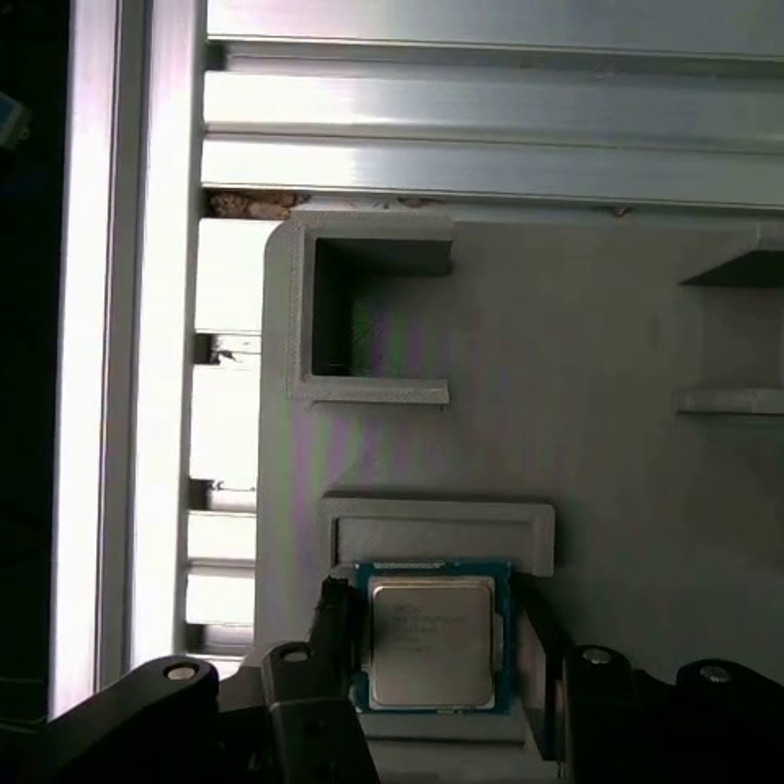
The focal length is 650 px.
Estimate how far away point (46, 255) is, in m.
1.014
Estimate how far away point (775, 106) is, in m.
0.173
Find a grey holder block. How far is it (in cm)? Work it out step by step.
Location: (337, 252)
Edges: (355, 400), (360, 214)
Size in pixels = sqrt((360 - 355)^2 + (400 - 214)^2) = 186 px
Real size ≈ 3.8 cm
Depth = focal length * real size / size in pixels = 650 * 3.8 / 186 = 13.3 cm
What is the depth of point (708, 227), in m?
0.175
